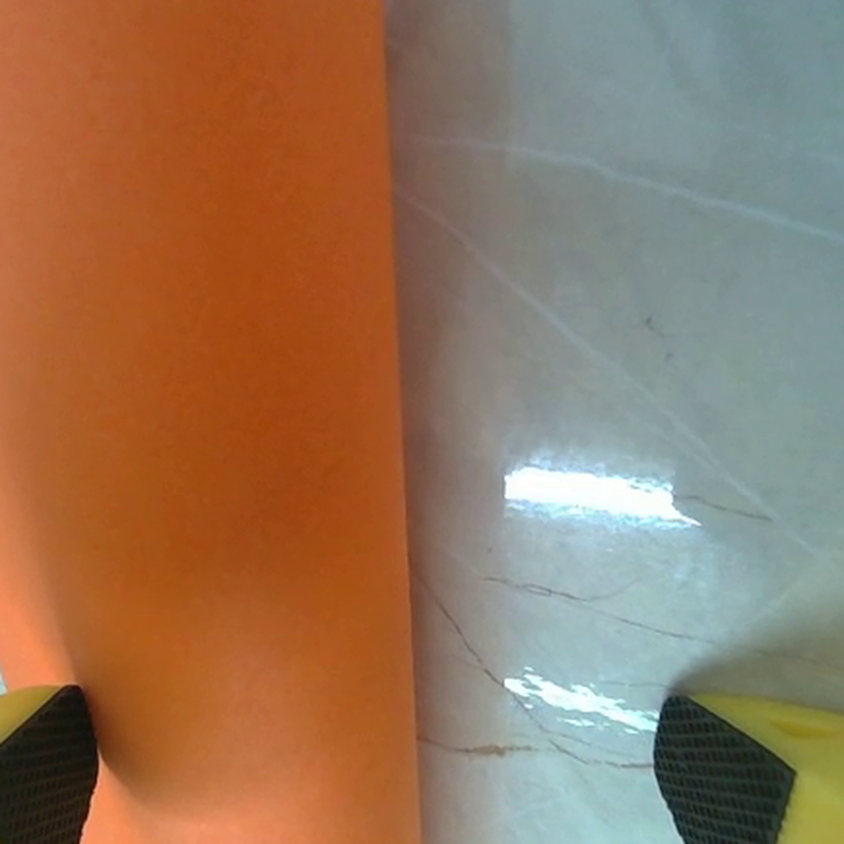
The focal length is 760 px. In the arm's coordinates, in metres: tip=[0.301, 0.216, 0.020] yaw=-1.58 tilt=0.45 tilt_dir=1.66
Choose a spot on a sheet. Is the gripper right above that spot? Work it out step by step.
Sheet: at (150, 357)
Spot straight below the gripper: (392, 706)
Error right in the image ≈ -0.021 m
Error up in the image ≈ 0.047 m
Image right, in the arm's axes = (cos(yaw), sin(yaw)) = (cos(-1.58), sin(-1.58)) = (-0.009, -1.000)
Image up, in the arm's axes = (-sin(yaw), cos(yaw)) = (1.000, -0.009)
Move = error right × image right + error up × image up = -0.021 × (-0.009, -1.000) + 0.047 × (1.000, -0.009) = (0.047, 0.021) m
Target = tip + move = (0.301, 0.216) + (0.047, 0.021) = (0.348, 0.237) m
Length of the move = √(0.047² + 0.021²) = 0.051 m
Lined up (within 0.02 m)? 0.051 ≥ 0.02, so no
